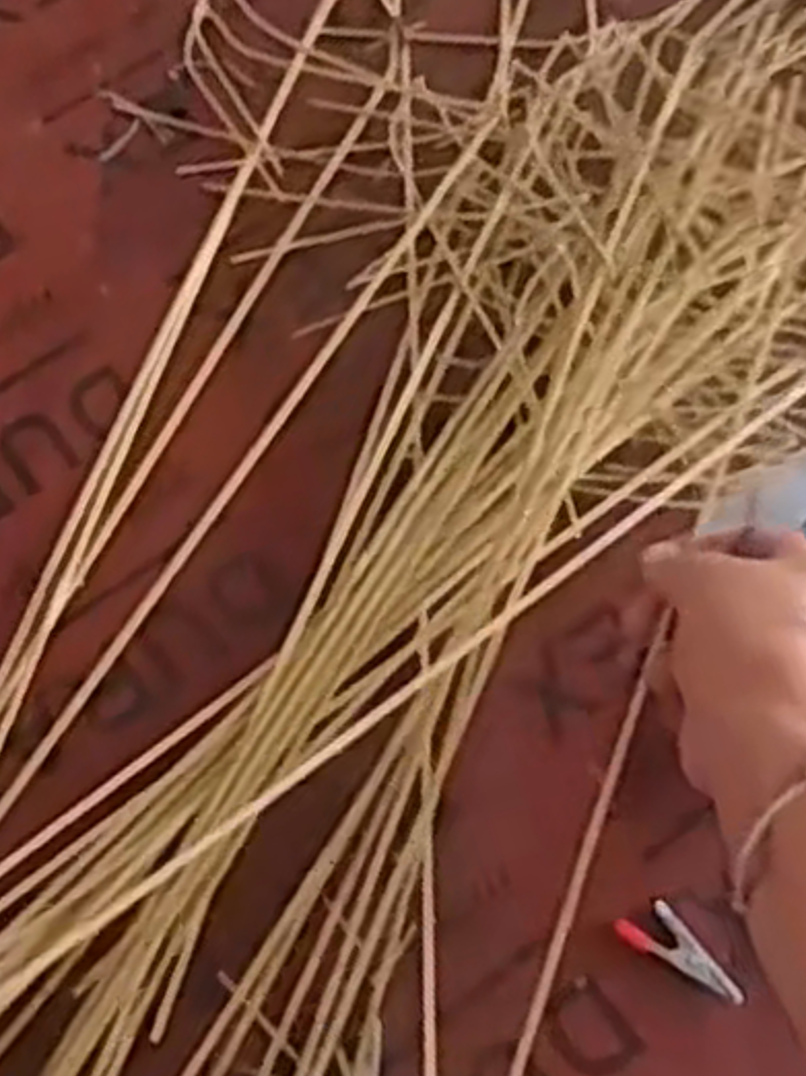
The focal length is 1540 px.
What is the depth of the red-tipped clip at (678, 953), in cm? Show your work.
Edge pixels: (615, 921), (745, 1003)
True span ≈ 5.6 cm
Span in the image = √((745 - 615)² + (1003 - 921)²) = 154 px
Distance = focal length × true span / span in the image = 1540 × 5.6 / 154 = 56.0 cm
